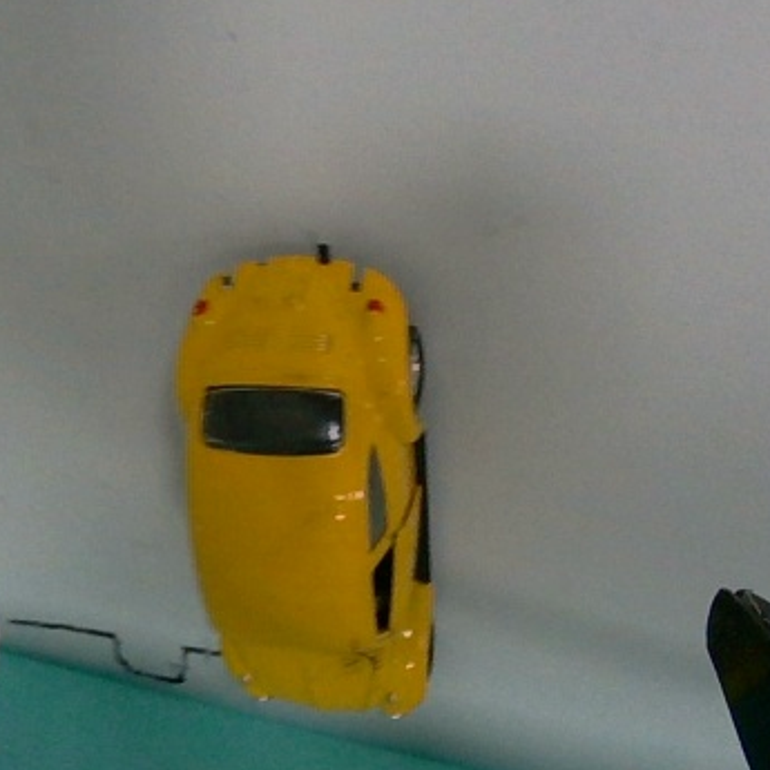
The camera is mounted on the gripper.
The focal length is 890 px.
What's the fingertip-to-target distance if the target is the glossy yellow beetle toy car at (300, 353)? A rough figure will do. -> 6cm.
